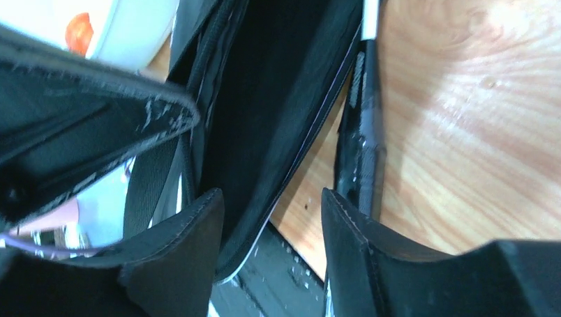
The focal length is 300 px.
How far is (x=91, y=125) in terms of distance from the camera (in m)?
0.11

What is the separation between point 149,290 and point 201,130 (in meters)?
0.09

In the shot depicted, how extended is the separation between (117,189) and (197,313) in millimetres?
426

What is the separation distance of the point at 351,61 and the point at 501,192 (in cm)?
10.1

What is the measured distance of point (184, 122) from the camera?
128mm

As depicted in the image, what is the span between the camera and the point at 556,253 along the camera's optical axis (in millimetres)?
34

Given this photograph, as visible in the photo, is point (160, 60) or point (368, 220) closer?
point (368, 220)

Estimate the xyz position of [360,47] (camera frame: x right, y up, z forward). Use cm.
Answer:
(4.5, 6.3, 17.0)

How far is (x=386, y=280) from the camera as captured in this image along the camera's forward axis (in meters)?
0.06

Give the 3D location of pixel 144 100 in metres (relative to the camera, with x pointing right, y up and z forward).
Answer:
(-0.053, 0.023, 0.115)

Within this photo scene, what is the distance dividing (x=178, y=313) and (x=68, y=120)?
79 millimetres

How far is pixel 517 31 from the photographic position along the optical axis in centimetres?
12.4

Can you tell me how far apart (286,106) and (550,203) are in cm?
14.0

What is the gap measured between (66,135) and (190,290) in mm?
74

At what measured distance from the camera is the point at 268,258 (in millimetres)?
230

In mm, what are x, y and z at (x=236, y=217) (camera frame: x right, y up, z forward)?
(-34, -45, 226)

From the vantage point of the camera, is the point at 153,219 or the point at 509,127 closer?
the point at 509,127

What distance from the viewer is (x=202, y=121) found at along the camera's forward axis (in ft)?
0.44

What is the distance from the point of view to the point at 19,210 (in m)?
0.11

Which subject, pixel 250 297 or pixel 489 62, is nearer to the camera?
pixel 489 62

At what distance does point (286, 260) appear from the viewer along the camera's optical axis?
0.717ft

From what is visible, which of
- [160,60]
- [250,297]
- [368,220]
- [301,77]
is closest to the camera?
[368,220]

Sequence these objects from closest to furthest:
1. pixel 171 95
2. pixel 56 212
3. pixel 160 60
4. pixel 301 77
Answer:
pixel 171 95 < pixel 301 77 < pixel 160 60 < pixel 56 212
